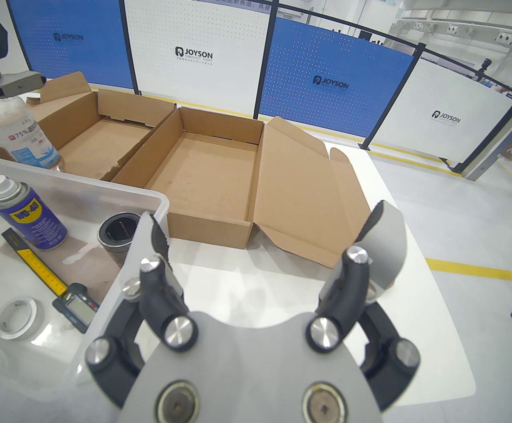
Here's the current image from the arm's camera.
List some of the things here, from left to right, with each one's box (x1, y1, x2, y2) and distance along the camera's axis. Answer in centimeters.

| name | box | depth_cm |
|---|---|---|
| open cardboard box | [27, 72, 176, 181] | 43.6 |
| black cylindrical container | [98, 212, 140, 268] | 23.0 |
| open cardboard box | [113, 107, 370, 267] | 41.0 |
| white partition panel | [125, 0, 269, 117] | 195.4 |
| blue partition panel | [259, 18, 412, 137] | 198.5 |
| white partition panel | [374, 60, 512, 162] | 201.5 |

